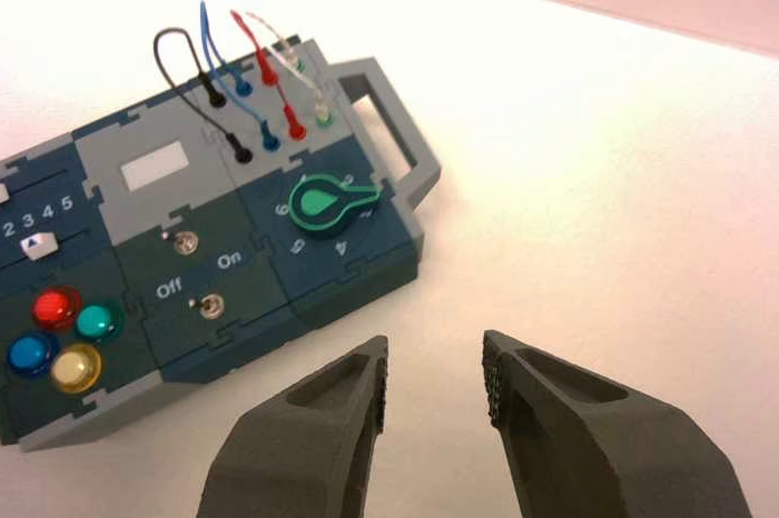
Q: check: width of the blue button located at column 30, row 355 < 5.2 cm?
A: Yep
Q: farther from camera: the blue button located at column 30, row 355 or the handle located at column 358, row 75?
A: The handle
